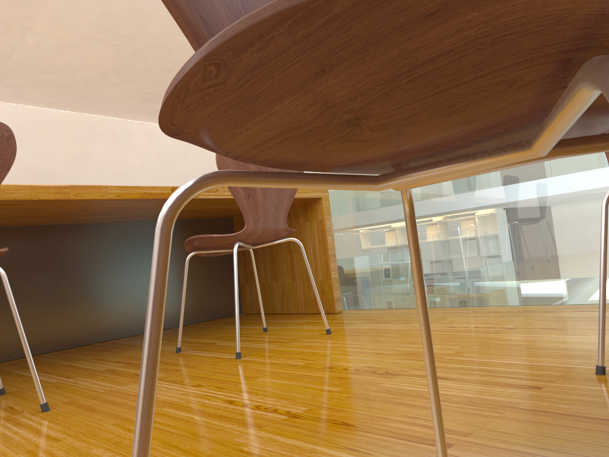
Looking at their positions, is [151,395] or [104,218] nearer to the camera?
[151,395]

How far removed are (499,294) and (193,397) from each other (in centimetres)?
138

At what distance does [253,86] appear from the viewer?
0.83 ft

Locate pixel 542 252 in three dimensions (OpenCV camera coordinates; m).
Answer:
(0.90, 0.09, 1.99)

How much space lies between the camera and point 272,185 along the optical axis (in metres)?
0.38

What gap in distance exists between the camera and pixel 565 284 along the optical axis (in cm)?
194

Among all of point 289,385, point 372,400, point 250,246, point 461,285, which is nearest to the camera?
point 372,400

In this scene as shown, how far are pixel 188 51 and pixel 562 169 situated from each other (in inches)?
220

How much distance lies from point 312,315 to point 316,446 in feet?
5.72

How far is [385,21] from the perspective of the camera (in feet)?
0.67

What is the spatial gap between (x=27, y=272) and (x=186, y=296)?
2.59ft

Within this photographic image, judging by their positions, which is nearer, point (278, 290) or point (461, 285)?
point (461, 285)

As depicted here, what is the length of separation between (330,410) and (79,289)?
179 cm

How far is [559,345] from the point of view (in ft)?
4.27

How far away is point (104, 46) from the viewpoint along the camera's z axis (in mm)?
6209

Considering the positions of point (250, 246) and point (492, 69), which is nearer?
point (492, 69)

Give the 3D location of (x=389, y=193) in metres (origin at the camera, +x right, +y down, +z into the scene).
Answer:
(0.39, -0.16, 2.42)

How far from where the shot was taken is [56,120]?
7.91 metres

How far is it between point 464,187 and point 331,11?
82.2 inches

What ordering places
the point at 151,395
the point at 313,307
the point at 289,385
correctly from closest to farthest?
the point at 151,395
the point at 289,385
the point at 313,307

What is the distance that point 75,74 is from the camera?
682 centimetres

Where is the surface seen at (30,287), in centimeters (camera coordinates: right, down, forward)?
(-118, 25, 226)

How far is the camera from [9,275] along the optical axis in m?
2.21
